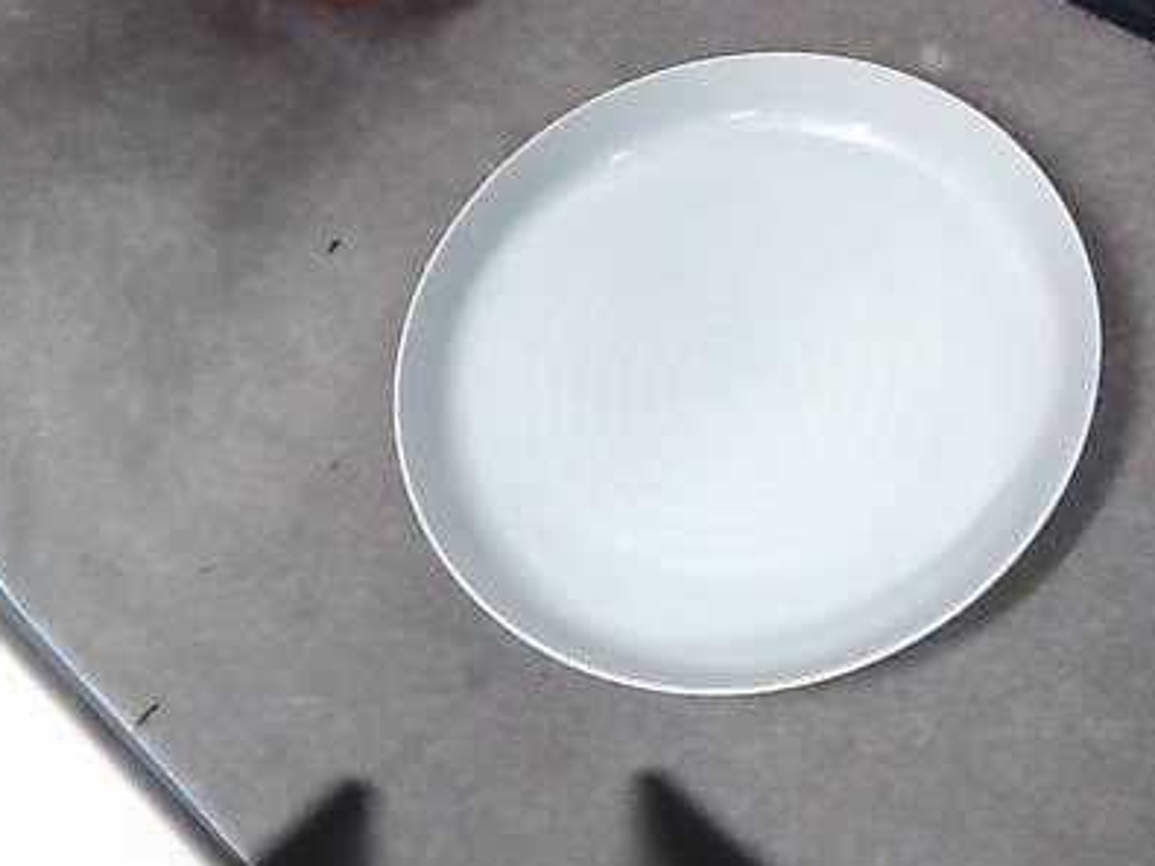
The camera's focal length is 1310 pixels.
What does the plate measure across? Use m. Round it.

About 0.19m.

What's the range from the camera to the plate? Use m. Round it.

About 0.36m.

